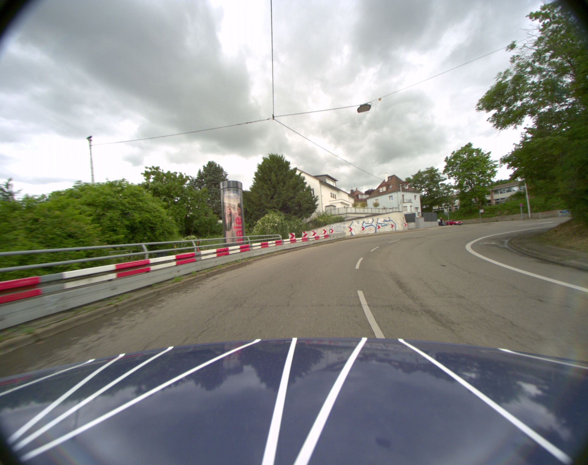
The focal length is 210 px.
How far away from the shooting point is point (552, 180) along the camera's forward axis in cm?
1284

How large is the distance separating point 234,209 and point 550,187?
1775 cm

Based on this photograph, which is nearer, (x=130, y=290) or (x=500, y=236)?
(x=130, y=290)

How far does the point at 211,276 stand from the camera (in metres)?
7.48

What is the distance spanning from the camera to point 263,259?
37.4ft

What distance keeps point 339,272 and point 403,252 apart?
25.0ft

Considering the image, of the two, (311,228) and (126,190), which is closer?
(126,190)

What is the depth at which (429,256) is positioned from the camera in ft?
38.7

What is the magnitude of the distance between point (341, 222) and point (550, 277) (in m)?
24.8

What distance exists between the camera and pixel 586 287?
228 inches

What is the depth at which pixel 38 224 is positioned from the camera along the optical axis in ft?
22.1

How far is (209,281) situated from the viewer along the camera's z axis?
7.13m

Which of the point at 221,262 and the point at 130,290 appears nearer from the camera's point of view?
the point at 130,290

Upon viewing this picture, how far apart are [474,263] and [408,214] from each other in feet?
119

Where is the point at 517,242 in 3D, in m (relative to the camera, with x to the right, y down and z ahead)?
(15.68, 0.53, 14.59)

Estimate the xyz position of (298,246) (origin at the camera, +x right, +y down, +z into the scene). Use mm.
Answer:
(288, 984, 17302)

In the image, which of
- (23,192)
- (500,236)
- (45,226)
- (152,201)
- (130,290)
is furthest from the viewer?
(500,236)

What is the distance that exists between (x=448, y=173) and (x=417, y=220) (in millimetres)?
22803

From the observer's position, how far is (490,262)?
31.2ft

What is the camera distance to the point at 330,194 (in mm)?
38383

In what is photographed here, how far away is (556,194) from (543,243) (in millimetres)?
2945

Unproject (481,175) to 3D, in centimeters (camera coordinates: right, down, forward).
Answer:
(4413, -1412, 4905)

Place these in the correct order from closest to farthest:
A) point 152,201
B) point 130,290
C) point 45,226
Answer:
point 130,290 < point 45,226 < point 152,201
